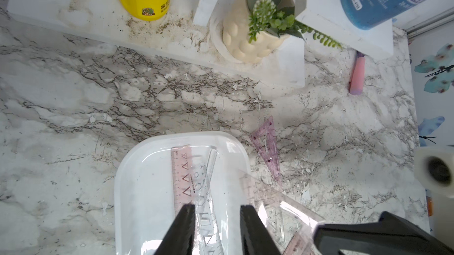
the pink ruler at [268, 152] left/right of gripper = right
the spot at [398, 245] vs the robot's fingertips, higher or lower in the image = lower
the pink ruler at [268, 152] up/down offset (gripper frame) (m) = down 0.113
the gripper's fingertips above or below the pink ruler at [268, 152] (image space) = below
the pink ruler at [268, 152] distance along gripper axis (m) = 0.196
